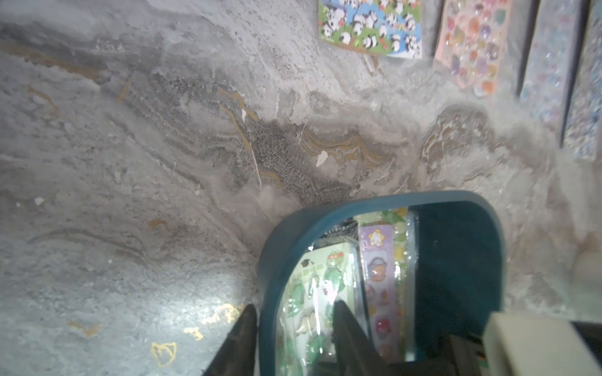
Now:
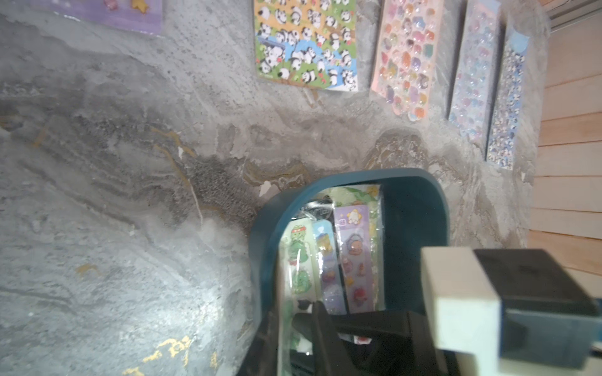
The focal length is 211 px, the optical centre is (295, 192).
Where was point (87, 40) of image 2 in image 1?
[166, 0]
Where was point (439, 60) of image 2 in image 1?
[511, 28]
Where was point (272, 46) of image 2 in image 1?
[334, 8]
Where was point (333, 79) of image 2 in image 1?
[395, 45]
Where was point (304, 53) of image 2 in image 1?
[366, 16]
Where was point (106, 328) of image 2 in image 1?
[171, 284]
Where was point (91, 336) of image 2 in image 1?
[158, 290]
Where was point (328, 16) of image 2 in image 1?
out of view
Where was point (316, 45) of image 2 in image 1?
[379, 8]
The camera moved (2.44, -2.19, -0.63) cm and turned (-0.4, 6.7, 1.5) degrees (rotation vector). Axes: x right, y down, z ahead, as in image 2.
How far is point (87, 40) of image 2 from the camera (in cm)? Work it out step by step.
Match in image 1: (166, 0)
Lens distortion: small, but non-square pixels can throw off triangulation
Depth by eye ≈ 11.2 cm
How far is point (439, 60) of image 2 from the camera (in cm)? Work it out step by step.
Match in image 1: (511, 28)
Lens distortion: small, but non-square pixels can throw off triangulation
Depth by eye ≈ 25.9 cm
